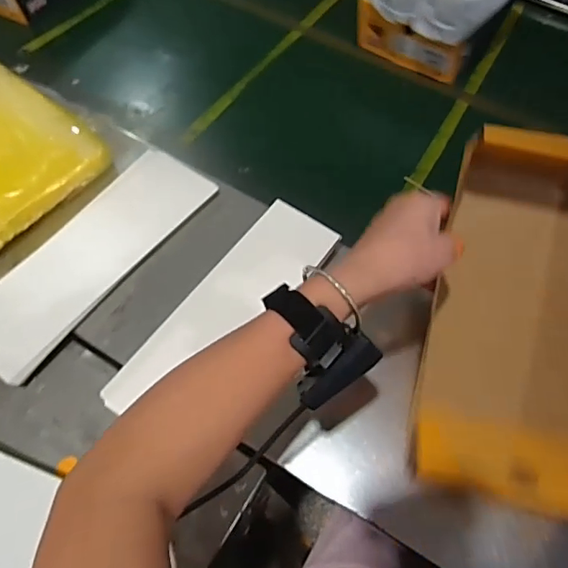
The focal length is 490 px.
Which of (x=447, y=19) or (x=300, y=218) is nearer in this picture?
(x=300, y=218)

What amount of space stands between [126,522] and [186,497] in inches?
1.64

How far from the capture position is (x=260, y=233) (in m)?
0.628

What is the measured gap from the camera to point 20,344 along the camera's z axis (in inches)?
24.16

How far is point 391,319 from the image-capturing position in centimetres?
56.8

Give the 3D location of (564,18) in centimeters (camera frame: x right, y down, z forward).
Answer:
(61.7, -58.5, 92.9)

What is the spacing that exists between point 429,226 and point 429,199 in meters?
0.023

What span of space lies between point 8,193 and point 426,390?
22.29 inches

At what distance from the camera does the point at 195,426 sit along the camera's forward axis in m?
0.336

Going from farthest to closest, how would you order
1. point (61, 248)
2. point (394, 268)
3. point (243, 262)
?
point (61, 248) → point (243, 262) → point (394, 268)

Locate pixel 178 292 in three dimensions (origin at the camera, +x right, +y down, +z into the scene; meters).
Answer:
(-0.127, 0.005, 0.656)

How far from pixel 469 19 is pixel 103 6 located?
718 millimetres

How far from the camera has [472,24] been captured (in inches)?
28.03

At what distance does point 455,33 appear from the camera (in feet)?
2.361

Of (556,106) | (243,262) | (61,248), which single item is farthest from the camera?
(556,106)

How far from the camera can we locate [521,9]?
37.93 inches

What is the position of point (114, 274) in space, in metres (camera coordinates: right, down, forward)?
(-0.204, -0.019, 0.652)

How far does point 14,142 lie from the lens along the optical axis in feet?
2.292

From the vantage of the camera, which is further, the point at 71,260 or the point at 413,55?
the point at 413,55

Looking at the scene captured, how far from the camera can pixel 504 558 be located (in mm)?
502

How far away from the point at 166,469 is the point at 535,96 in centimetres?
107.4

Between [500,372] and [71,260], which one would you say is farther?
[71,260]

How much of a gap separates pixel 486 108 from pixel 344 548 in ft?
3.193
